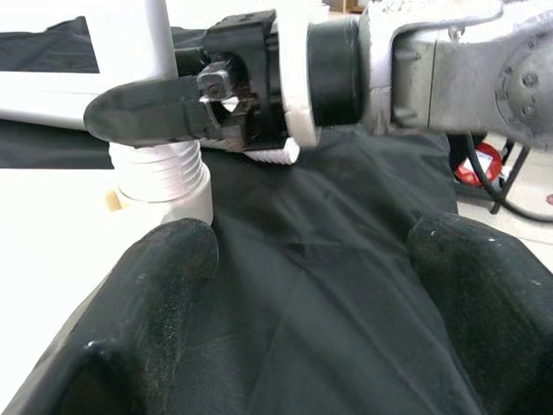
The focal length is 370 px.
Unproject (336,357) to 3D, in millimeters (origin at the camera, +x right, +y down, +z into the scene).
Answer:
(27, 67, 162)

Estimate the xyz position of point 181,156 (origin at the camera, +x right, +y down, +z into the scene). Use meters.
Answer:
(-0.048, -0.026, 0.186)

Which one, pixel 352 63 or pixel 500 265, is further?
pixel 352 63

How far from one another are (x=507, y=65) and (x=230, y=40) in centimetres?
10.1

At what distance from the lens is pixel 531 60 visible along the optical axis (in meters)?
0.122

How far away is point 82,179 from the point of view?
0.771 feet

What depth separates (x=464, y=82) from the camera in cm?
13.3

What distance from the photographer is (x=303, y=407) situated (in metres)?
0.144

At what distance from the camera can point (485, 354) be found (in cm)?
6.8

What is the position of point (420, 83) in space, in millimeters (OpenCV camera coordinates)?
(56, -48, 140)

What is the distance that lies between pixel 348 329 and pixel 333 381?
28mm

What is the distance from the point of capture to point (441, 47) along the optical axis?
5.13 inches

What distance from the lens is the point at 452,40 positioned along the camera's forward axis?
0.421 ft

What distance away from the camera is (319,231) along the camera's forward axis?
0.743ft

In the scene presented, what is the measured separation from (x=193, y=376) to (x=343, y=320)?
7.4cm

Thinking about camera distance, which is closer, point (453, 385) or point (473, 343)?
point (473, 343)

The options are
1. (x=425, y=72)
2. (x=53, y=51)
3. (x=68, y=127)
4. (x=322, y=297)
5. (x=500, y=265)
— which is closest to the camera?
(x=500, y=265)

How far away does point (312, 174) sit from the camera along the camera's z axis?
274mm

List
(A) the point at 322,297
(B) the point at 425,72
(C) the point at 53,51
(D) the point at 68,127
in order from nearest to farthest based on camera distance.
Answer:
(B) the point at 425,72 → (A) the point at 322,297 → (D) the point at 68,127 → (C) the point at 53,51

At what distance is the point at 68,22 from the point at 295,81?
21.60 inches

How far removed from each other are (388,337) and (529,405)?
0.116 meters

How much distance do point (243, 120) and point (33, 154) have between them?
0.209 metres

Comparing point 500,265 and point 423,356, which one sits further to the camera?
point 423,356
